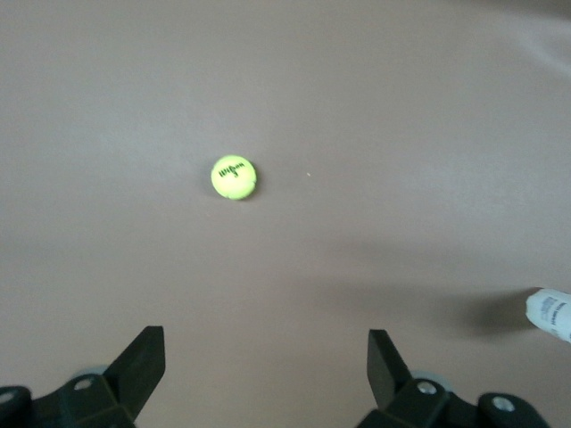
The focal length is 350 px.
Query: Looking at this photo, what's the depth of the ball? No need to be exact.
Result: about 20 inches
